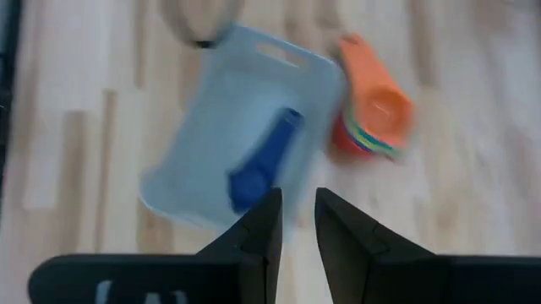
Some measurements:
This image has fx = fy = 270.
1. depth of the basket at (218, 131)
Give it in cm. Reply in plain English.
The basket at (218, 131) has a depth from the camera of 33.5 centimeters.
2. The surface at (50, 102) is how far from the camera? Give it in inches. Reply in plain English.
Along the camera's viewing axis, the surface at (50, 102) is 12.6 inches out.
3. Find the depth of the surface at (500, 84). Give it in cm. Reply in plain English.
The range from the camera to the surface at (500, 84) is 38.5 centimeters.
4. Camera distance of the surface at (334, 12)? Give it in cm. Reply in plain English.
From the lens, the surface at (334, 12) is about 37.9 centimeters away.
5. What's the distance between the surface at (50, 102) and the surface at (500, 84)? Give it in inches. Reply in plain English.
The straight-line distance between the surface at (50, 102) and the surface at (500, 84) is 23.0 inches.
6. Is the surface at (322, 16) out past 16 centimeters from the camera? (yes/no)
yes
